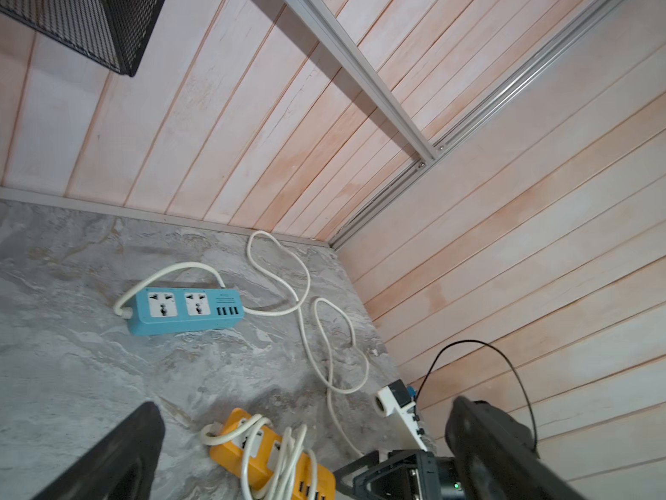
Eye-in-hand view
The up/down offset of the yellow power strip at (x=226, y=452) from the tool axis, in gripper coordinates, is 9.7 in down.
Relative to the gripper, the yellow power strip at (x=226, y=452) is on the left.
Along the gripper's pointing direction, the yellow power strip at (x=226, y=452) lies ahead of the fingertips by 5.0 in.
